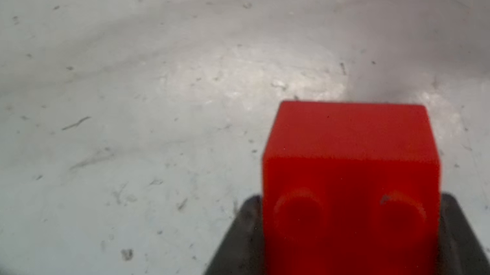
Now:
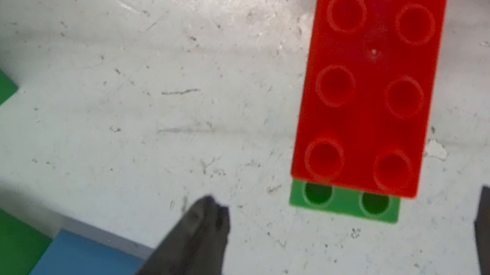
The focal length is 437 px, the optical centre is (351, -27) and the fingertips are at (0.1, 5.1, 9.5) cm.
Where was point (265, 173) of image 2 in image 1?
[169, 188]
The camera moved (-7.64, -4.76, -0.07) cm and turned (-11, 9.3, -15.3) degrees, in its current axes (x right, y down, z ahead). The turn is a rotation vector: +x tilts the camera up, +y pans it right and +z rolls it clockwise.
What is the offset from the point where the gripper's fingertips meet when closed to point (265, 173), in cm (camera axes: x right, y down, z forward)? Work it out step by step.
Match in image 1: (169, 188)
Lens distortion: small
With the camera's turn undone = (169, 188) rotated by (11, -9.3, 15.3) degrees = (52, 42)
Parallax in x = 52 - 265 = -213 px
Pixels from centre = 52 - 351 = -299 px
Depth = (focal length * move right - pixels from centre * move ahead) / parallax = (437 * (-7.64) - (-299) * (-0.07)) / (-213) = (-3338.68 - 20.93) / (-213) = -3359.61 / (-213) = 15.8 cm
Right of the camera: about -3.1 cm
Down from the camera: about 6.7 cm
From the fingertips = (right, down, depth) - fingertips = (-3.1, 6.7, 15.8) - (0.1, 5.1, 9.5) = (-3.2, 1.6, 6.3) cm
Would the fingertips close on that exact spot? no
